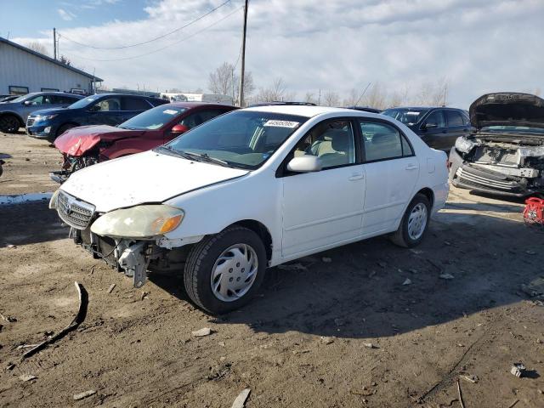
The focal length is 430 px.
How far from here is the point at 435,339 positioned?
345 centimetres

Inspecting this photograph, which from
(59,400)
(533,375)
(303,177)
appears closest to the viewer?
(59,400)

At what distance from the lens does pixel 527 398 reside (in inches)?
110

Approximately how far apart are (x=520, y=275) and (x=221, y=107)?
5.56m

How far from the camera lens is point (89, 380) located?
2.68 m

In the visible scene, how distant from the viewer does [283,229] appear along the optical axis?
378cm

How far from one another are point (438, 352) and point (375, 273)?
1.48 meters

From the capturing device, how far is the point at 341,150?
4.45m

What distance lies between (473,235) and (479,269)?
1422 mm

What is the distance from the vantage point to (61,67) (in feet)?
112

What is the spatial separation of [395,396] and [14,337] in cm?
267

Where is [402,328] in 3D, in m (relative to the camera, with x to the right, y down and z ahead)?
(1.09, 1.04, 3.58)

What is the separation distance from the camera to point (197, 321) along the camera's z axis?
3.45 m

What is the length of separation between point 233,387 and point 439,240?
4175 mm

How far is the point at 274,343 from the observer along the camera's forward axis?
10.6 feet

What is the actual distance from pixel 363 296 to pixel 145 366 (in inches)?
84.6

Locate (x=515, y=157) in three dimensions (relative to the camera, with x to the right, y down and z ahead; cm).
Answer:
(480, -91, 845)

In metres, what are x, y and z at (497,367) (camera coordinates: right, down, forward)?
(1.65, 1.19, 3.13)

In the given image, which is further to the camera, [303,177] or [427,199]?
[427,199]

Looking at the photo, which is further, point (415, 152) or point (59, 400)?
point (415, 152)

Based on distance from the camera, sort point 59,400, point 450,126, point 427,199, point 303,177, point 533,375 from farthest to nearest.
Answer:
point 450,126
point 427,199
point 303,177
point 533,375
point 59,400

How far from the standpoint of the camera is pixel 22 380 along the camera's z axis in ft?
8.64

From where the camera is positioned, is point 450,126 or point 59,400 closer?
point 59,400
